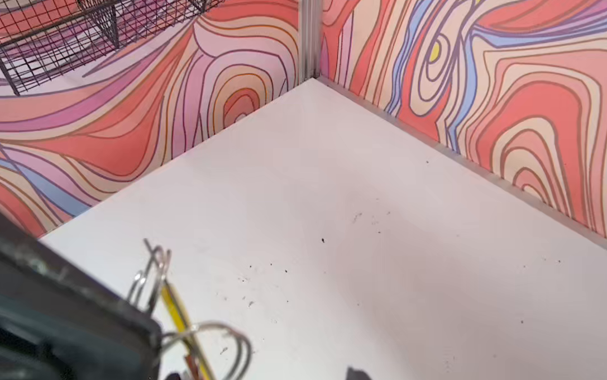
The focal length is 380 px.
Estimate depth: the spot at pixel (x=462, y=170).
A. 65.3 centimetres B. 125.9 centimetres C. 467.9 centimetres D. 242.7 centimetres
A.
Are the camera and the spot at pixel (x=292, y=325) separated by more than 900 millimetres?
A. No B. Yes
A.
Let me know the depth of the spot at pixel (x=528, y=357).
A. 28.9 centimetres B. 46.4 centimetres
B.
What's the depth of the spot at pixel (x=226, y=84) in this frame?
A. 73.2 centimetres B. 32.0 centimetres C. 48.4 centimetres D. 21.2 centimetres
A.
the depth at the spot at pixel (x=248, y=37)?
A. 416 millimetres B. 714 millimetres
B.
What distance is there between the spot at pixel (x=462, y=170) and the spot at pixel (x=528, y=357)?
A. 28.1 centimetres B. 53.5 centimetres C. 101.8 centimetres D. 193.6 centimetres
A.
